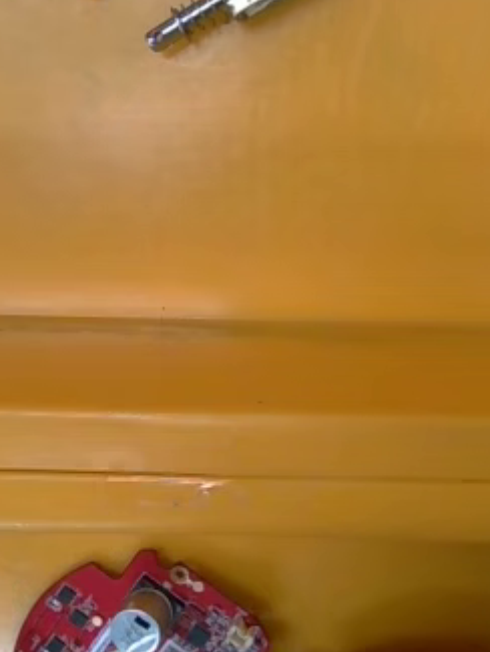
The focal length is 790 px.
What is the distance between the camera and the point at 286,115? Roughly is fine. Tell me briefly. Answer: 22 centimeters or so.
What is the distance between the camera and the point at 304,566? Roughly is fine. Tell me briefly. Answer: 25 centimeters or so.
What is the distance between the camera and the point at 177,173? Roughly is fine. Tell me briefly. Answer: 22 centimeters or so.
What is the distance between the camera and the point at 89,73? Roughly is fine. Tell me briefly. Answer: 22 centimeters or so.
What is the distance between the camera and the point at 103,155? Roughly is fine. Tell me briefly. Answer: 22 centimeters or so.
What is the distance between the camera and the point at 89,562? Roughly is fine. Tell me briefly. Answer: 25 centimeters or so.
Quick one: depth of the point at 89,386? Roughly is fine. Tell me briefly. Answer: 19 centimeters from the camera.
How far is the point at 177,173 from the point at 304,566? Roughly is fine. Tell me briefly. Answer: I get 13 centimeters.
